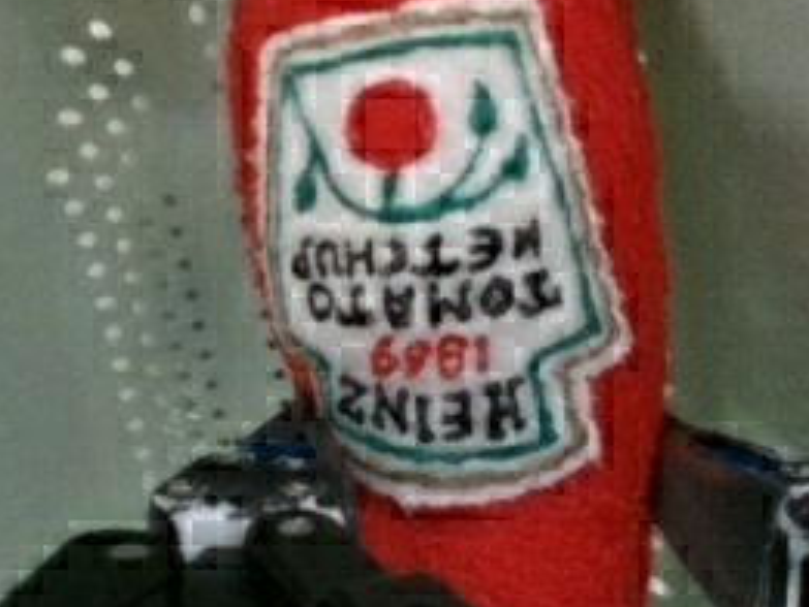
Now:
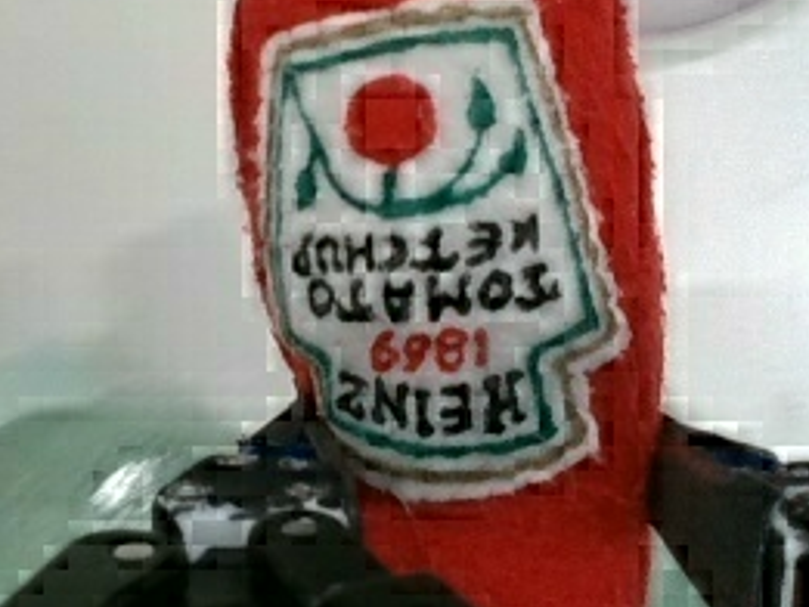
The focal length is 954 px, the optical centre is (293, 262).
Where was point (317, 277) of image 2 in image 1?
moved
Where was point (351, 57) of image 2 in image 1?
moved
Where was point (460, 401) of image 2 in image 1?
moved
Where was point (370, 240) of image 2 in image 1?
moved
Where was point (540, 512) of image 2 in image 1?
moved
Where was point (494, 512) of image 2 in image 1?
moved
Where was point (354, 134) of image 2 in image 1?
moved
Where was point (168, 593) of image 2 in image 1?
on the gripper
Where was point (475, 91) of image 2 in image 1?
moved
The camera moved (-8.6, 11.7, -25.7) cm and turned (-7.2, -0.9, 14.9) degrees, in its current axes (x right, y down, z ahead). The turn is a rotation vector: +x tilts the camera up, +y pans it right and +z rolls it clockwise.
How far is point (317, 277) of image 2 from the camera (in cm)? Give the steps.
In image 1: it moved, so can't triangulate
Estimated depth: about 13.8 cm
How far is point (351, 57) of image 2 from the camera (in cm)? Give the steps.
In image 1: it moved, so can't triangulate
Estimated depth: about 13.1 cm
